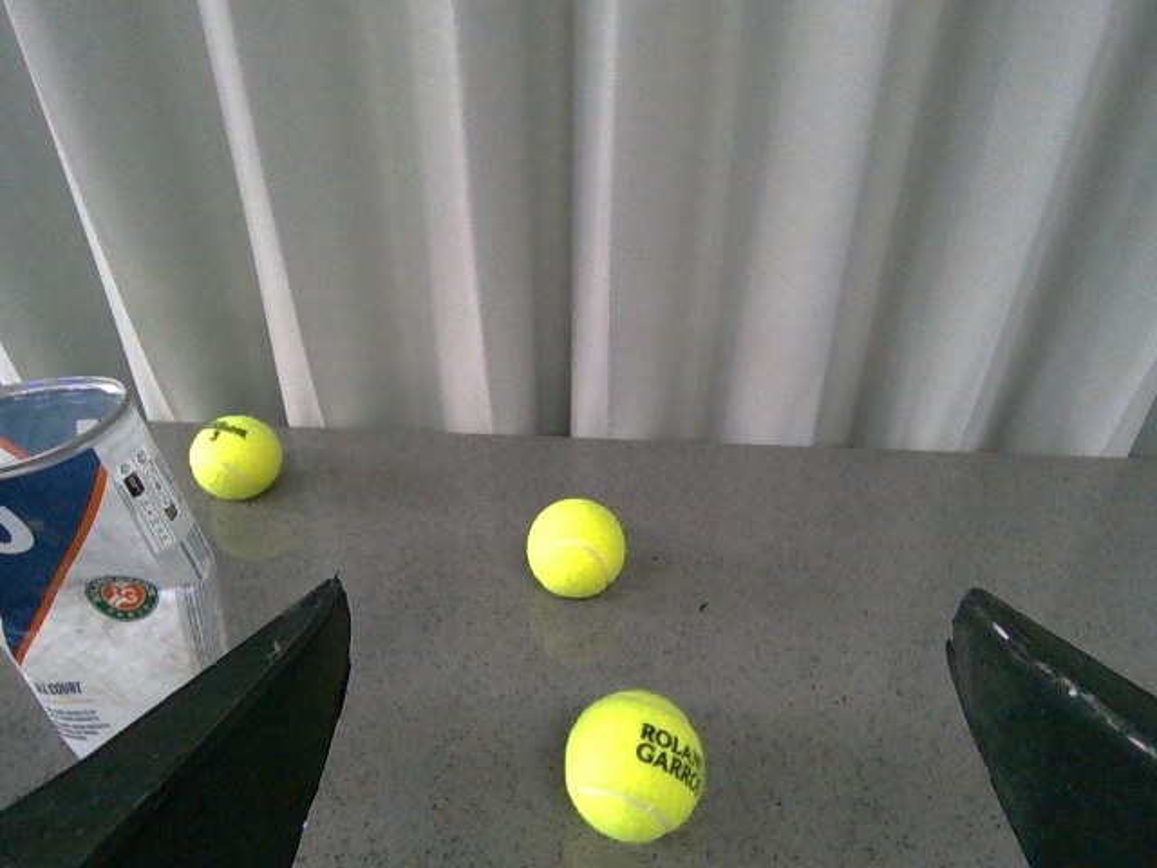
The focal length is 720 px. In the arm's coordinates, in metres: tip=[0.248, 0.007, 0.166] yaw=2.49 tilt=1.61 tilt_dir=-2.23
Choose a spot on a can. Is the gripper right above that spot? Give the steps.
Can: at (100, 563)
Going straight down, the gripper lands: below the picture
Error right in the picture ≈ -0.180 m
Error up in the picture ≈ 0.126 m
Picture right, in the arm's axes = (cos(yaw), sin(yaw)) = (cos(2.49), sin(2.49)) = (-0.795, 0.606)
Picture up, in the arm's axes = (-sin(yaw), cos(yaw)) = (-0.606, -0.795)
Move = error right × picture right + error up × picture up = -0.180 × (-0.795, 0.606) + 0.126 × (-0.606, -0.795) = (0.067, -0.209) m
Goal = tip + move = (0.248, 0.007) + (0.067, -0.209) = (0.315, -0.202) m
Length of the move = √(0.067² + (-0.209)²) = 0.219 m
Lined up (within 0.02 m)? 0.219 ≥ 0.02, so no
